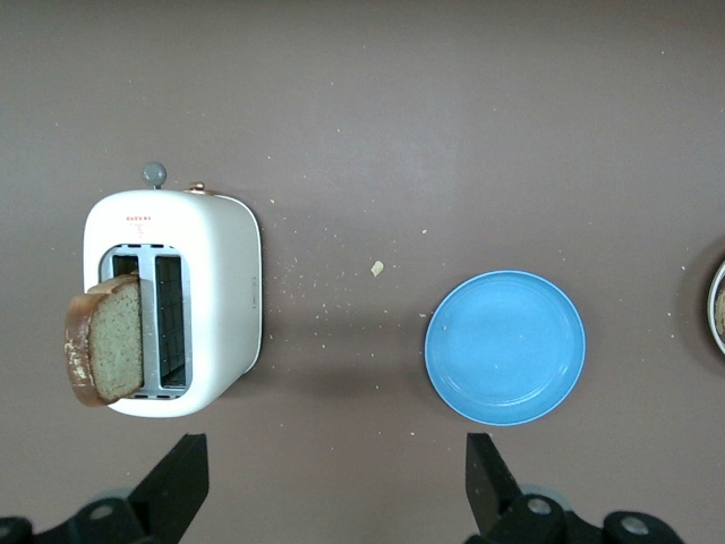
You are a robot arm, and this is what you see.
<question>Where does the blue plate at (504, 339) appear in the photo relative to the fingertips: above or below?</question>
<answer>above</answer>
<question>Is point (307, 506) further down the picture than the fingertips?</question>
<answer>yes</answer>
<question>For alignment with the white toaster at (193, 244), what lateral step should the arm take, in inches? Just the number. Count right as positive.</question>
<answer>-5.9</answer>
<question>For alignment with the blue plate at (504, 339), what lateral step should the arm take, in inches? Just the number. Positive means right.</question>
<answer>7.3</answer>
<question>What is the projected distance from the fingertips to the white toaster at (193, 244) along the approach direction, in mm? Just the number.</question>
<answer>245</answer>
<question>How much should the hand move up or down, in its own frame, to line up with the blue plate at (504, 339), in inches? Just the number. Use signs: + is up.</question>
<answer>-2.0</answer>
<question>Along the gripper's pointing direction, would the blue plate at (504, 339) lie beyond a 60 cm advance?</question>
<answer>no</answer>
